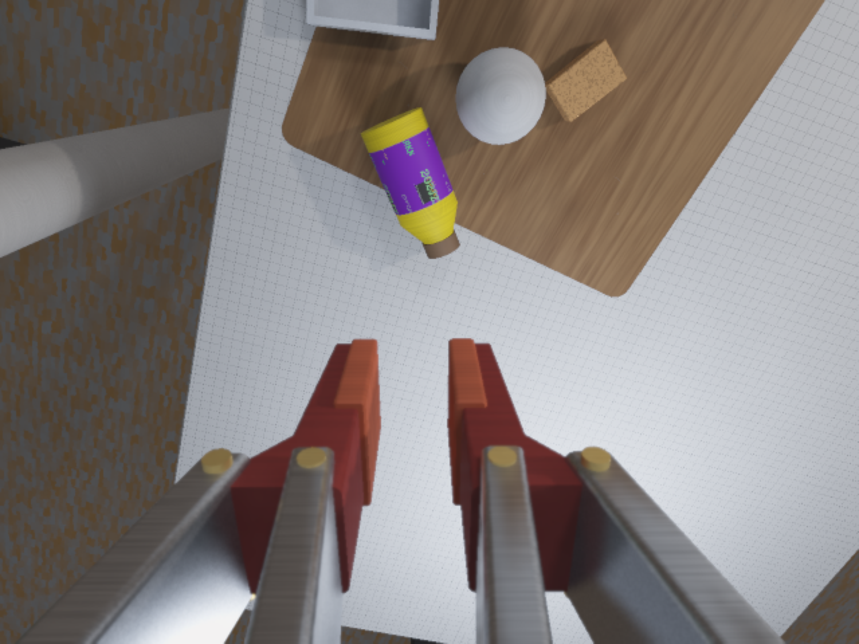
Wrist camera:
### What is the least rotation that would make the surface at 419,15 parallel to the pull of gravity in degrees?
90°

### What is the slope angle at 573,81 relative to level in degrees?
0°

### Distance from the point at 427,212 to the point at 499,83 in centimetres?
11 centimeters

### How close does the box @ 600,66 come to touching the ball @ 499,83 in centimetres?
1 centimeter

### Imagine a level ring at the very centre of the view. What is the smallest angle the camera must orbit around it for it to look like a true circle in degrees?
25°

